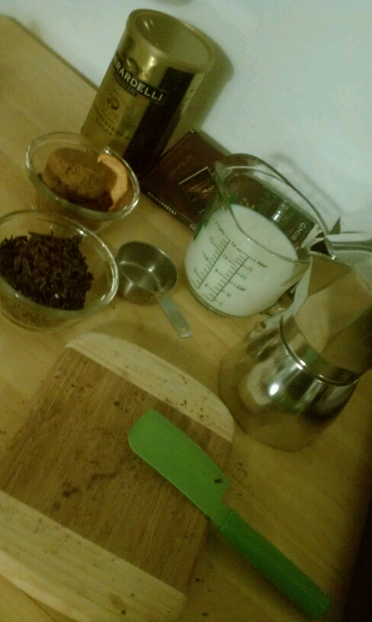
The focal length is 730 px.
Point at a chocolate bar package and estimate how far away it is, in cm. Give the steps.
Pixel: (184, 177)
Opposite edges: (171, 213), (200, 134)
Size in pixels = √((200 − 171)² + (213 − 134)²) = 84 px
Actual size ≈ 8.2 cm
Depth = focal length × actual size ÷ size in pixels = 730 × 8.2 ÷ 84 = 71.3 cm
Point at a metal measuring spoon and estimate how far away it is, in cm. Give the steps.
Pixel: (150, 280)
Opposite edges: (124, 244), (189, 336)
Size in pixels = √((189 − 124)² + (336 − 244)²) = 113 px
Actual size ≈ 10.1 cm
Depth = focal length × actual size ÷ size in pixels = 730 × 10.1 ÷ 113 = 65.2 cm
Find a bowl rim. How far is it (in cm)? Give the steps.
Pixel: (65, 202)
Opposite edges: (29, 144), (131, 210)
Size in pixels = √((131 − 29)² + (210 − 144)²) = 121 px
Actual size ≈ 10.3 cm
Depth = focal length × actual size ÷ size in pixels = 730 × 10.3 ÷ 121 = 62.1 cm
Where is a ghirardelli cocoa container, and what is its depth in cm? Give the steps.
Pixel: (147, 87)
Opposite edges: (118, 152), (177, 20)
Size in pixels = √((177 − 118)² + (152 − 20)²) = 145 px
Actual size ≈ 12.9 cm
Depth = focal length × actual size ÷ size in pixels = 730 × 12.9 ÷ 145 = 64.9 cm
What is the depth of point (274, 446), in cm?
60.0
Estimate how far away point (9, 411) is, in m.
0.524
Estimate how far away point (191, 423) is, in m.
0.558
